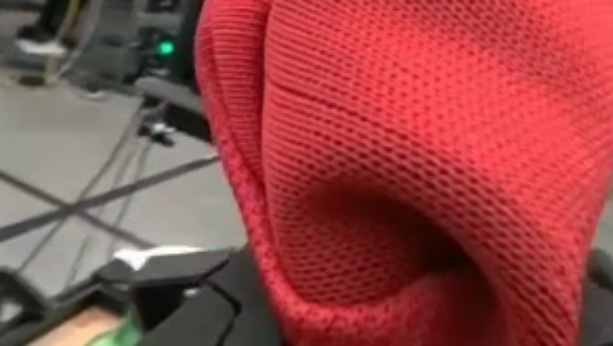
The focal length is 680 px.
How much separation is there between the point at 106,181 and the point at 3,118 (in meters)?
0.818

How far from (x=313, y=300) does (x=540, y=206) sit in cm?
2.3

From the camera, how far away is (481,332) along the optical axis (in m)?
0.066

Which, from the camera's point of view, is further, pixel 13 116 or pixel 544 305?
pixel 13 116

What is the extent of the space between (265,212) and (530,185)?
0.028 metres

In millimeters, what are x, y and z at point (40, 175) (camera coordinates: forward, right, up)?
(3118, -1218, -5)

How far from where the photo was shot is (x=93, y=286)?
0.692 metres

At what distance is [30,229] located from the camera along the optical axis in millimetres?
2640

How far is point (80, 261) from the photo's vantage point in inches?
100.72

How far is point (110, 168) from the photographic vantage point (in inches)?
134.86

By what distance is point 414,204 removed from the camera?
6.1 centimetres

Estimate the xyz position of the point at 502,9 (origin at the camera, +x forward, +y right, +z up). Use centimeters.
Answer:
(6.5, 1.9, 1.6)

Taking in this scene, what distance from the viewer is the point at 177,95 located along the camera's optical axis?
1.042m

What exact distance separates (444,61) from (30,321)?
24.45 inches

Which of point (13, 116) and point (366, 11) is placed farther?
point (13, 116)

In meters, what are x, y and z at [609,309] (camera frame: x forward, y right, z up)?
(0.070, 0.030, -0.014)

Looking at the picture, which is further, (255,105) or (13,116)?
(13,116)

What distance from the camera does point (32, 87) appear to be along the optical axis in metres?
4.275

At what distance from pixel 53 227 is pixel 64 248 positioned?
0.153 metres

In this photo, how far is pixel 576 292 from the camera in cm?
6.3
